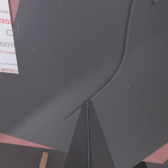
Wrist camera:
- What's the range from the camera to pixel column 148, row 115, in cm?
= 22.0
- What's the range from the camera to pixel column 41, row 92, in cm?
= 18.7
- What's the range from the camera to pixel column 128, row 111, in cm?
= 21.4
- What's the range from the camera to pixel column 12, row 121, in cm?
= 21.5
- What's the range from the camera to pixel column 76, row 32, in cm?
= 14.6
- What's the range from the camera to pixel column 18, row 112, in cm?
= 20.5
